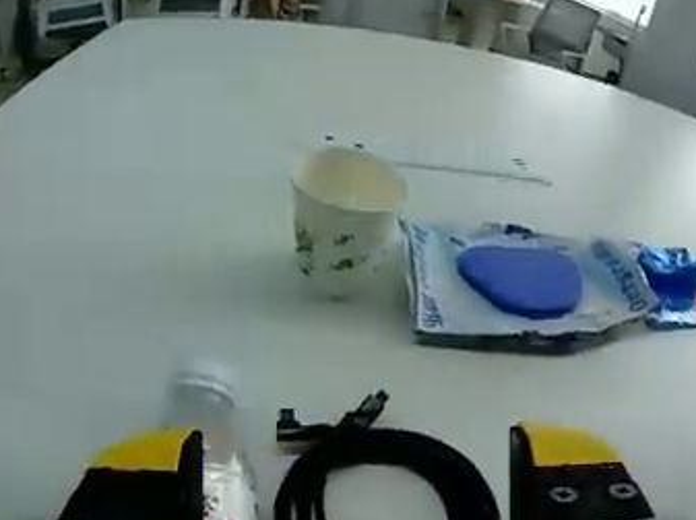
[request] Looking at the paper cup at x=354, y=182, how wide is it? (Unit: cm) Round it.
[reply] The paper cup at x=354, y=182: about 6 cm.
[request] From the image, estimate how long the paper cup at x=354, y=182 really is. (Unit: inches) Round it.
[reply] Maybe 4 in.
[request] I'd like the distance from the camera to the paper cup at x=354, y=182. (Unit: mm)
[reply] The paper cup at x=354, y=182 sits about 281 mm away.
